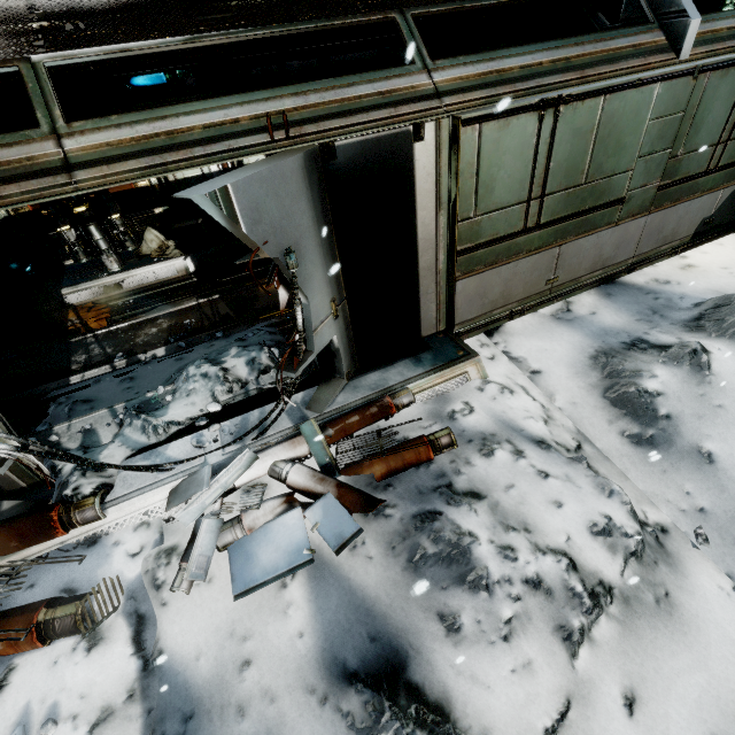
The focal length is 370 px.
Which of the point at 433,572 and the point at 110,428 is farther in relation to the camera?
the point at 110,428

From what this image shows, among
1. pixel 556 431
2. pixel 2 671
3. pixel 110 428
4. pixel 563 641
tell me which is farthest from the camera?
pixel 110 428

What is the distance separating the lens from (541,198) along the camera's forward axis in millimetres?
4758

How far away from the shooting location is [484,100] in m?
4.07

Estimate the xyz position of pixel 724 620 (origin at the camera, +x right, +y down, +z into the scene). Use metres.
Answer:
(3.07, 2.18, 3.16)

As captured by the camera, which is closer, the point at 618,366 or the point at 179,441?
the point at 179,441

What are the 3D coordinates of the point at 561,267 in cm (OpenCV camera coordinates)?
(297, -154, 564)

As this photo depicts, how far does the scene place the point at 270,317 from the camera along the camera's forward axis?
7285 mm

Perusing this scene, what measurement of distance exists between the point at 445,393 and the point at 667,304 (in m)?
3.94

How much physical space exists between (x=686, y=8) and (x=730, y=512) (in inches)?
237

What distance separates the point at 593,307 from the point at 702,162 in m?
2.68

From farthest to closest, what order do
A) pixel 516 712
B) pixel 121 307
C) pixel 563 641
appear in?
pixel 121 307 → pixel 563 641 → pixel 516 712

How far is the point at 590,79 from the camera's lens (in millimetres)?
4445

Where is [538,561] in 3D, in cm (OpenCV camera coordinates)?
(134, 151, 288)

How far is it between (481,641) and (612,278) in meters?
6.12

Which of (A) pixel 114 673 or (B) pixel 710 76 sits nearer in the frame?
(A) pixel 114 673

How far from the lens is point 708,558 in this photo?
357 centimetres

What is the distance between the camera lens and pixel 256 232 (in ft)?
9.59

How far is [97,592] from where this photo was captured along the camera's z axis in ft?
10.7

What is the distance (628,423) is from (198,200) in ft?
16.6

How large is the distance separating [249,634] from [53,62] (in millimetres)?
5226

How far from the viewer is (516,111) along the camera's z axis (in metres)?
3.97

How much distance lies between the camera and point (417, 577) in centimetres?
317
